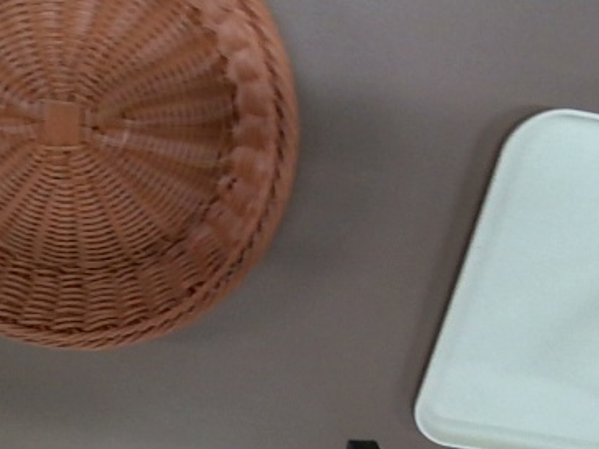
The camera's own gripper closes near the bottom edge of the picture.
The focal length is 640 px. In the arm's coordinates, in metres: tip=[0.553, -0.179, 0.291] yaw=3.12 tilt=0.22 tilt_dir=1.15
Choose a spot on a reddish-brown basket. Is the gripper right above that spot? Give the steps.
Reddish-brown basket: at (58, 107)
Spot straight below the gripper: (224, 175)
Gap right in the picture ≈ -0.107 m
Gap up in the picture ≈ 0.043 m
Picture right, in the arm's axes = (cos(yaw), sin(yaw)) = (cos(3.12), sin(3.12)) = (-1.000, 0.022)
Picture up, in the arm's axes = (-sin(yaw), cos(yaw)) = (-0.022, -1.000)
Move = gap right × picture right + gap up × picture up = -0.107 × (-1.000, 0.022) + 0.043 × (-0.022, -1.000) = (0.106, -0.045) m
Target = tip + move = (0.553, -0.179) + (0.106, -0.045) = (0.659, -0.224) m
Length of the move = √(0.106² + (-0.045)²) = 0.115 m
Lined up (within 0.02 m)? 0.115 ≥ 0.02, so no
